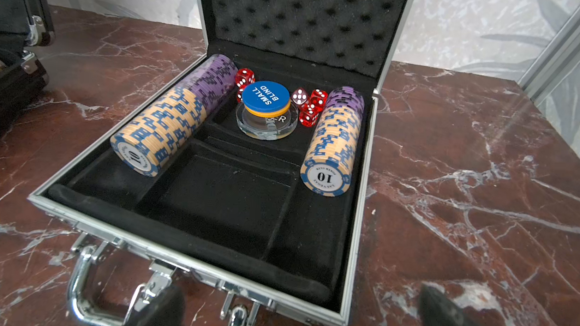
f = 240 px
Prompt: How much more must the gripper move forward for its fingers to be level with the case seen at (304, 13) in cm? Round it.
Response: approx. 21 centimetres

Prompt: Can you confirm the jaws are lined up with the blue disc to within 2 centimetres?
Response: no

Prompt: Euclidean distance, fingertips → the chrome handle in cm? Round it.
Response: approx. 13 centimetres

Prompt: Advance the TCP 10 centimetres along its approach direction: would it remain short of the blue disc?
Response: yes

Prompt: For the hand to aim right at the case seen at (304, 13), up or down according to its camera?
Response: up

